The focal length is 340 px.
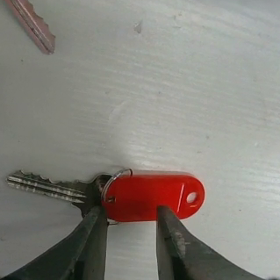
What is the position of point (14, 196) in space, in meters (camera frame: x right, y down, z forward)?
(-0.052, 0.023, 0.138)

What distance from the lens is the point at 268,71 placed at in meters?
0.155

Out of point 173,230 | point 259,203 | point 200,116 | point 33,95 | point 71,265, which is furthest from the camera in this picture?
point 259,203

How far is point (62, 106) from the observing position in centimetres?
13.5

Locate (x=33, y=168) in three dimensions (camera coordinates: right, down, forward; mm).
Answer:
(-43, 11, 138)

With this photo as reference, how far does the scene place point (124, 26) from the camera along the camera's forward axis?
134 mm

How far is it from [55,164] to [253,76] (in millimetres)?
94

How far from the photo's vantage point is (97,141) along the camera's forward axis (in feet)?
0.466

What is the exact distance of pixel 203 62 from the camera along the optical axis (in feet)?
0.479

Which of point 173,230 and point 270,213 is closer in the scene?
point 173,230

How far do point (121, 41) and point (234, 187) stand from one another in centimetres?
8.6

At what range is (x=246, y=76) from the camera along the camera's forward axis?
15.3cm

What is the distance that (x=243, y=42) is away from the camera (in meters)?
0.149

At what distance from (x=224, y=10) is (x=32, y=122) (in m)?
0.089

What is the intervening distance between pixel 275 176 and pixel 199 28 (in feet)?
0.270

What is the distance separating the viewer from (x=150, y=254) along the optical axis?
0.536 ft

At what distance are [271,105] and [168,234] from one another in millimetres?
89

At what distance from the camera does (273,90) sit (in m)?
0.159

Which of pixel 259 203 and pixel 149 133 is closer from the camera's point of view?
pixel 149 133

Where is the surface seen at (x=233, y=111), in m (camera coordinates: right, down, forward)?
(0.042, -0.013, 0.155)

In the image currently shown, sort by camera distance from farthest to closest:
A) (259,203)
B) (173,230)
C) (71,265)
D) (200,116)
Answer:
1. (259,203)
2. (200,116)
3. (173,230)
4. (71,265)

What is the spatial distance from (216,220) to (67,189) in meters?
0.076

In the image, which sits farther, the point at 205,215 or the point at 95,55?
the point at 205,215
